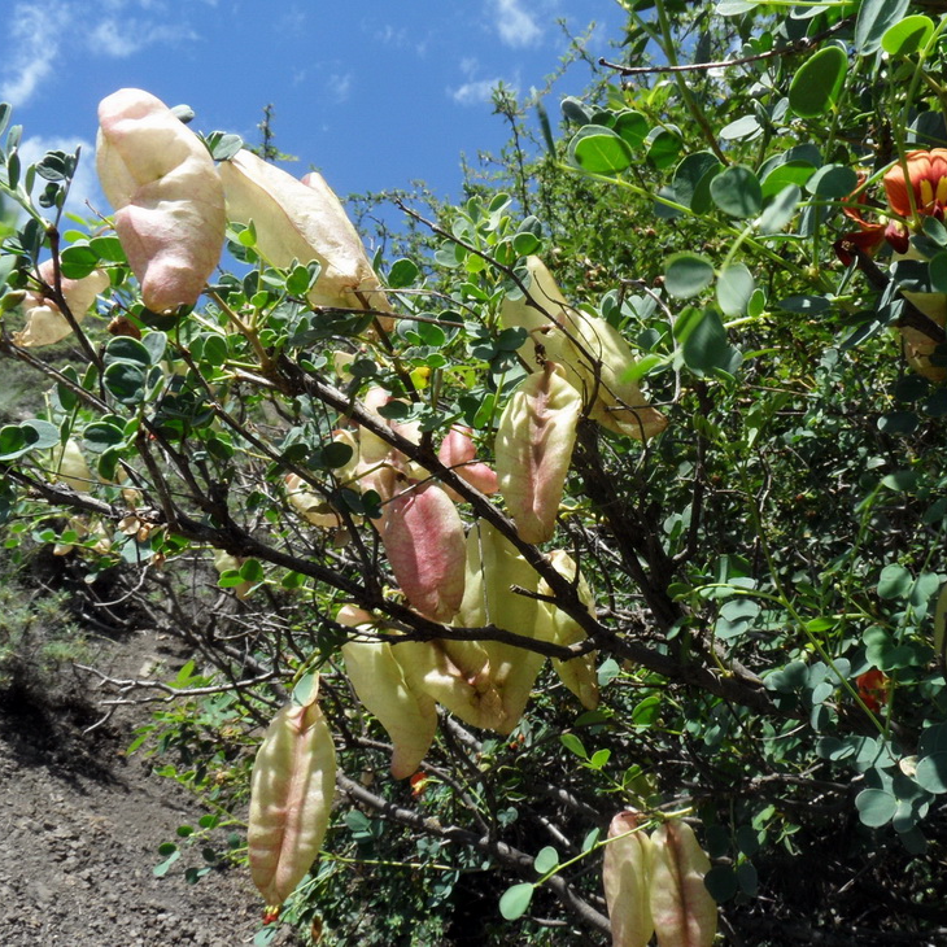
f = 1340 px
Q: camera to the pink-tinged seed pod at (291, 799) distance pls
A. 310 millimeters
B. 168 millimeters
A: A.
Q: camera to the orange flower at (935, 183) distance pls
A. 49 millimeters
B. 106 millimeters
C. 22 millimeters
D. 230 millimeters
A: D.
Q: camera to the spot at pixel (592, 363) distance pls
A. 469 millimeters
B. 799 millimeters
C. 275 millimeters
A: C.
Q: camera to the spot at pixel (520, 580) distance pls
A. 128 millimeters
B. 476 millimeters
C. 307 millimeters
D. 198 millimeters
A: C.
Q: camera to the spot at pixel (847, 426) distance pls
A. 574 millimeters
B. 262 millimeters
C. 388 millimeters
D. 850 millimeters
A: C.
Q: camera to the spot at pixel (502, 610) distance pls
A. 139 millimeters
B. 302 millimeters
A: B.
